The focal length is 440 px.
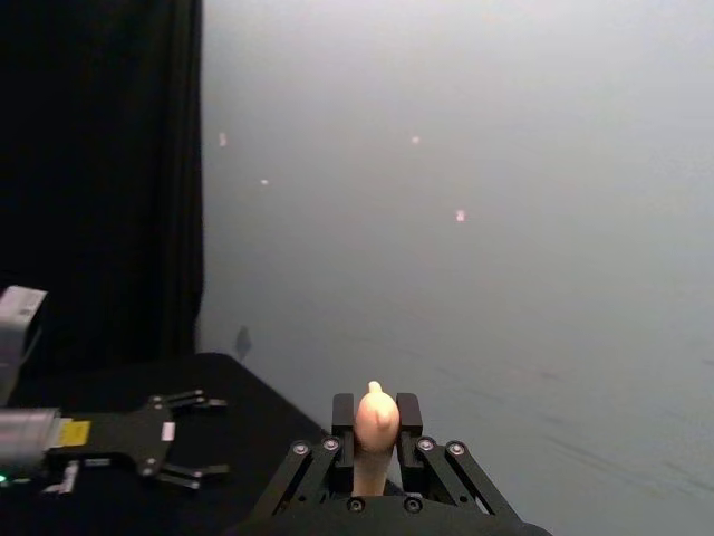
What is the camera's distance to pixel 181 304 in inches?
39.49

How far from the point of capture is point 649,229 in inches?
13.93

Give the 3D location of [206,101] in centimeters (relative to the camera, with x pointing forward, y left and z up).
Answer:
(96.2, 32.5, 36.8)

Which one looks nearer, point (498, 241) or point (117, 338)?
point (498, 241)

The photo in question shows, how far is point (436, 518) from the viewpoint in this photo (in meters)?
0.097

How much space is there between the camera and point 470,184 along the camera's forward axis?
47.9cm

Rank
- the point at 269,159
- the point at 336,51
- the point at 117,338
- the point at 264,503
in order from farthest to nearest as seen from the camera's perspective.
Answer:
1. the point at 117,338
2. the point at 269,159
3. the point at 336,51
4. the point at 264,503

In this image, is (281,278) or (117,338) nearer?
(281,278)

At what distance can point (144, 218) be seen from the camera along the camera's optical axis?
0.964 metres

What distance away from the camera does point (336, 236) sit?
2.149 feet

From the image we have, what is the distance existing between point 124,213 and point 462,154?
76.3cm

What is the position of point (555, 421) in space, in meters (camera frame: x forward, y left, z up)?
(0.420, -0.193, -0.148)

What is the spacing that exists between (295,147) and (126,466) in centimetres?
51.4

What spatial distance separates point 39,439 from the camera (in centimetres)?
36.2

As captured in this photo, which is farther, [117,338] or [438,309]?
[117,338]

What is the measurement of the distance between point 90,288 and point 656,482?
0.992 metres

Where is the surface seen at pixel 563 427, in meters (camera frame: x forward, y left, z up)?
(0.413, -0.198, -0.150)

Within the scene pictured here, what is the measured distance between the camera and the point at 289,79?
0.724 m

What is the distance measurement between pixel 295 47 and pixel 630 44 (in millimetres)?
508

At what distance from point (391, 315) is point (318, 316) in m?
0.158

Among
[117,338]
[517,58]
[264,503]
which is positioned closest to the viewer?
[264,503]

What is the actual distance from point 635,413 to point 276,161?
0.628 m

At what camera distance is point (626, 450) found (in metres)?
0.374
